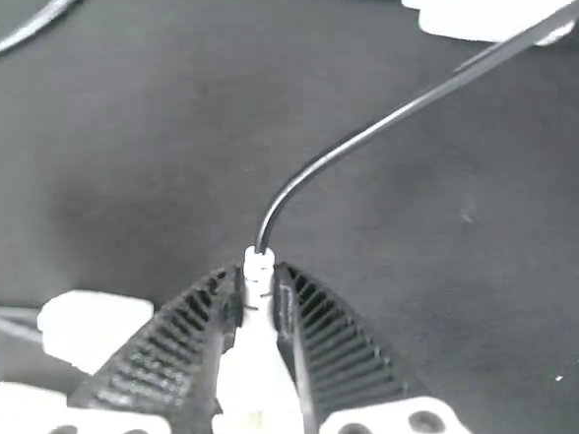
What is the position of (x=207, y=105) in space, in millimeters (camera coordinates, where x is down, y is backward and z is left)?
(-49, -198, 36)

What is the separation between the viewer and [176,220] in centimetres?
21.0

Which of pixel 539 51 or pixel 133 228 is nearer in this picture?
pixel 539 51

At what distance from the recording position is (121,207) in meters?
0.21

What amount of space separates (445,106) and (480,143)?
0.02m

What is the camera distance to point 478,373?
203 mm

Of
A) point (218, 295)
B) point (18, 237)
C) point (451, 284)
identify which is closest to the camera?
point (218, 295)

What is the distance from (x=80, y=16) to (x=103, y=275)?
120 mm

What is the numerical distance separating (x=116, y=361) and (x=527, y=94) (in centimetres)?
17.5

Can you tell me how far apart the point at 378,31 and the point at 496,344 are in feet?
0.47

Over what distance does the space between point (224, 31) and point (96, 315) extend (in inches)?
5.68

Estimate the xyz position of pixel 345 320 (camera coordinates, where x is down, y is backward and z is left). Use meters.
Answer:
(0.024, -0.106, -0.013)

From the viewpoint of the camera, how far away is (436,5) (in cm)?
16.9

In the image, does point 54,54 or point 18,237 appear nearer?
point 54,54

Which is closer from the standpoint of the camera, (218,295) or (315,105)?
(218,295)

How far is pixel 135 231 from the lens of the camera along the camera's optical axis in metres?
0.21

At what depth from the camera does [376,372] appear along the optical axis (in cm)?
8.9

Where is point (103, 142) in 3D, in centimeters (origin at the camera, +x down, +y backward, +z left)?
(-3.5, -20.8, 8.7)

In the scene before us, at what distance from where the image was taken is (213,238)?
20.9 cm

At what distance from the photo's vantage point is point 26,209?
220 mm

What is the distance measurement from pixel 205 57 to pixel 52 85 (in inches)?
2.93

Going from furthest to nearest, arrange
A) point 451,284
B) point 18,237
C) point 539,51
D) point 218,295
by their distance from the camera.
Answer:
point 18,237 > point 451,284 > point 539,51 > point 218,295

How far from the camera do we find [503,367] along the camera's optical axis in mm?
201
